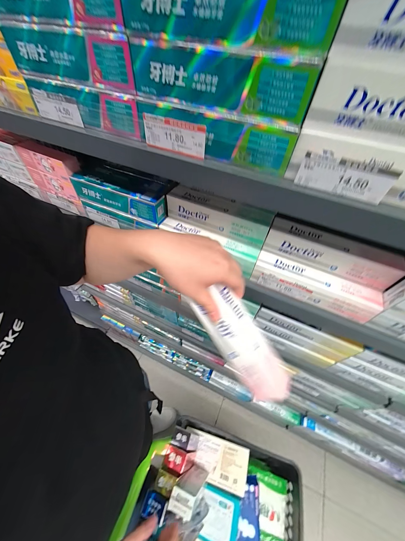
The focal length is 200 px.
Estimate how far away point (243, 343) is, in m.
0.31
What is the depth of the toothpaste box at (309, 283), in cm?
40.6
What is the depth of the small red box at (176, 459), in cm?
54.9
